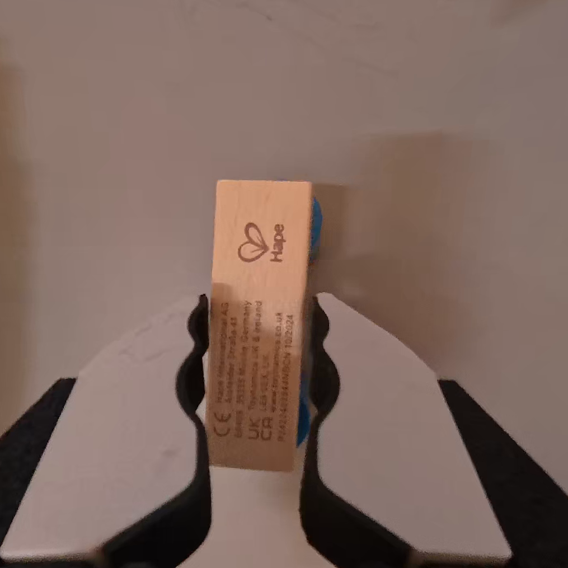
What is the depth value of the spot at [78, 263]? 235 millimetres
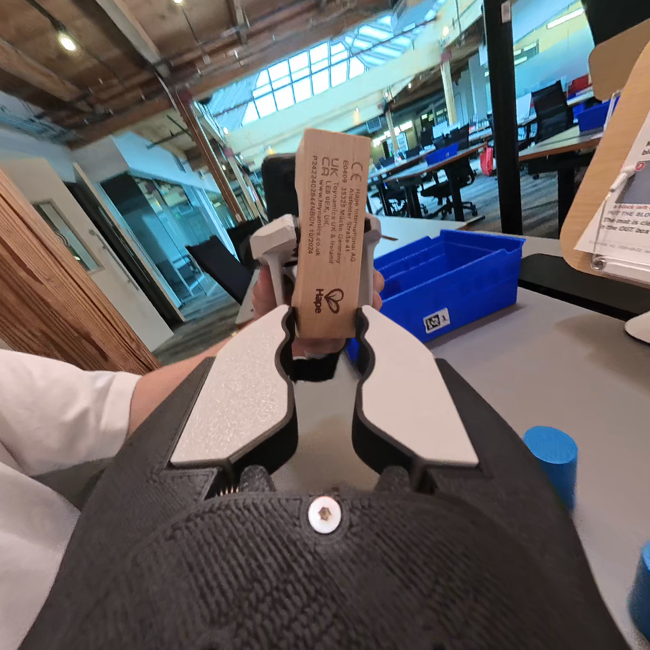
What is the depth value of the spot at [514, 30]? 4890 millimetres
